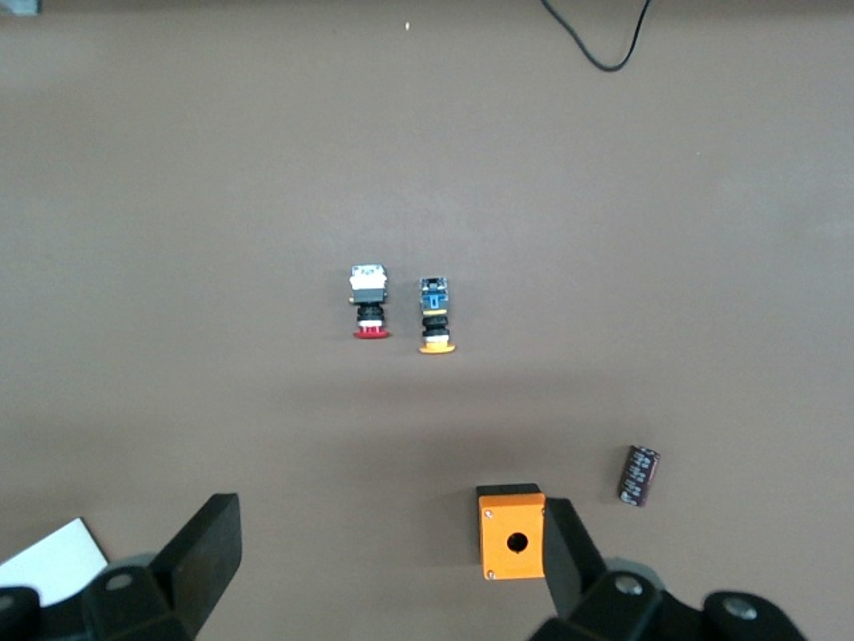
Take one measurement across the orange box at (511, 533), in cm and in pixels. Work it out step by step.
Actual size ≈ 8.6 cm
Endpoints: (511, 493), (511, 578)
Size in pixels = 578 − 493 = 85 px
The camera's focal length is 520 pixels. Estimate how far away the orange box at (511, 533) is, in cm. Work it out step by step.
Distance from the camera = focal length × actual size ÷ size in pixels = 520 × 8.6 ÷ 85 = 52.6 cm
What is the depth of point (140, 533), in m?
0.591
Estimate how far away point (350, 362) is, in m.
0.582
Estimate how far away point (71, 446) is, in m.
0.584
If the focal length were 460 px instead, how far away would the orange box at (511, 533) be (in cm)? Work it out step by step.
Distance from the camera = focal length × actual size ÷ size in pixels = 460 × 8.6 ÷ 85 = 46.5 cm
